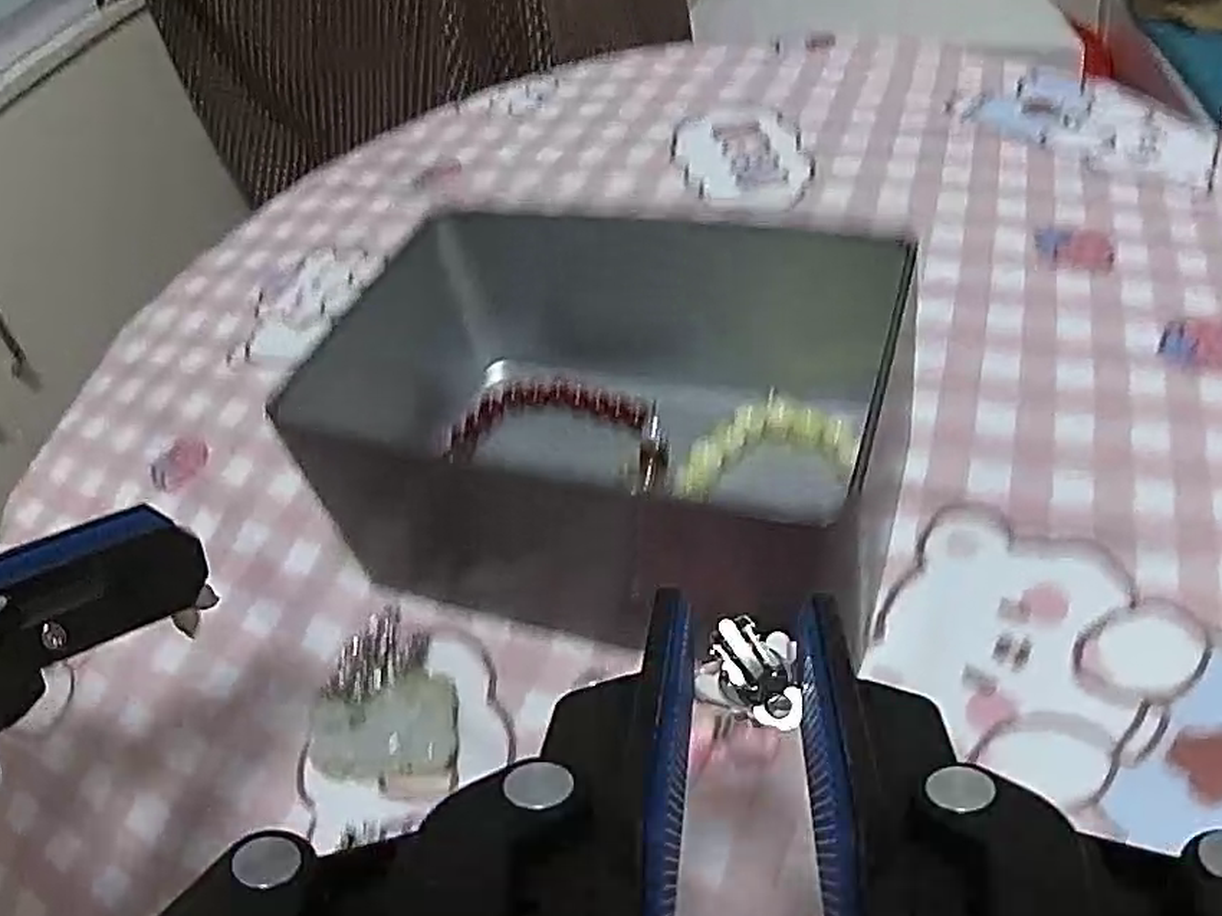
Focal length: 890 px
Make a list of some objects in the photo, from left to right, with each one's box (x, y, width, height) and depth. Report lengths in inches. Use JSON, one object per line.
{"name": "gray storage box", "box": [270, 213, 646, 436], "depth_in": 10.2}
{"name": "red bead bracelet", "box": [444, 377, 216, 83], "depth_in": 10.6}

